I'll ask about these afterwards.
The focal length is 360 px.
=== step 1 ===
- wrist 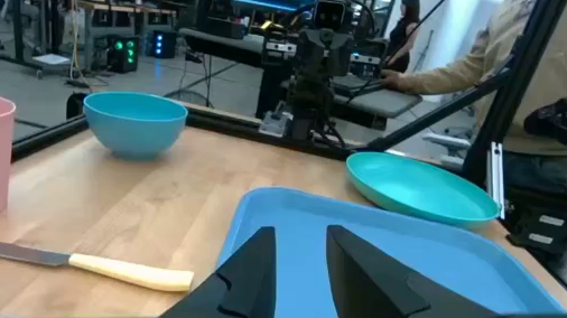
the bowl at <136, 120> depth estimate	49.1cm
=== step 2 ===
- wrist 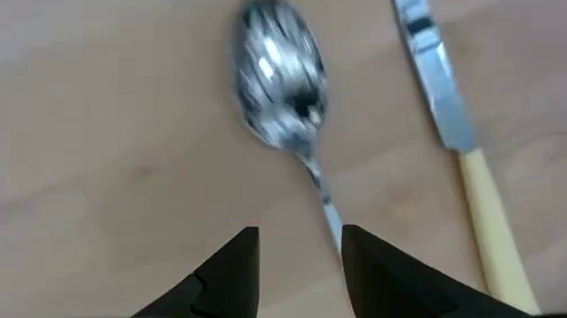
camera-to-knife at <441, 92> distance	19.0cm
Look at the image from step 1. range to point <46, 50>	377.4cm
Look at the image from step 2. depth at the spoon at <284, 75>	14.2cm
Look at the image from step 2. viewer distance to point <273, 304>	17.7cm
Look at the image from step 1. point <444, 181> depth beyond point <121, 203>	30.9cm
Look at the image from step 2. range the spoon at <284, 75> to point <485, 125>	12.6cm
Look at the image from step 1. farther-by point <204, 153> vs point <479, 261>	14.1cm
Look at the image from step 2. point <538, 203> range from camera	22.0cm
